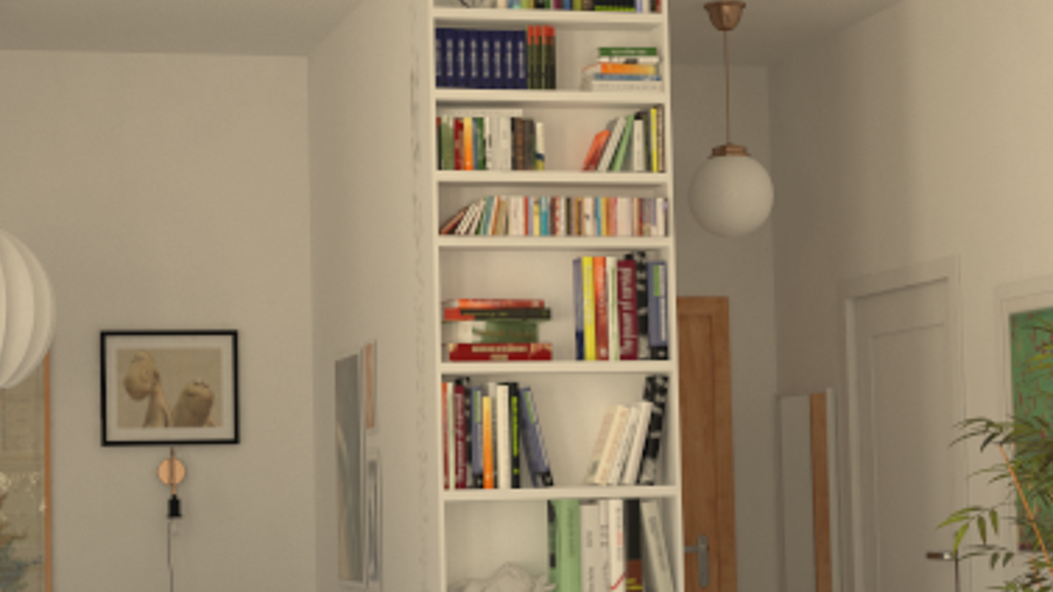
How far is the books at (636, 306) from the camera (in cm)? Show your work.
Endpoints: (636, 252), (636, 359)
Physical size: about 31.0 cm
Size in the image = 359 - 252 = 107 px
Focal length: about 2480 px
Depth = focal length * physical size / size in the image = 2480 * 31.0 / 107 = 718.5 cm
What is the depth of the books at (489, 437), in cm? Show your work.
Endpoints: (489, 386), (494, 488)
Physical size: about 28.8 cm
Size in the image = sqrt((494 - 489)^2 + (488 - 386)^2) = 102 px
Depth = focal length * physical size / size in the image = 2480 * 28.8 / 102 = 700.2 cm
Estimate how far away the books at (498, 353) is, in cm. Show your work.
Endpoints: (443, 353), (552, 352)
Physical size: about 31.3 cm
Size in the image = sqrt((552 - 443)^2 + (353 - 352)^2) = 109 px
Depth = focal length * physical size / size in the image = 2480 * 31.3 / 109 = 712.1 cm
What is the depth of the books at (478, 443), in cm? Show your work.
Endpoints: (479, 385), (477, 487)
Physical size: about 29.0 cm
Size in the image = sqrt((479 - 477)^2 + (487 - 385)^2) = 102 px
Depth = focal length * physical size / size in the image = 2480 * 29.0 / 102 = 705.1 cm
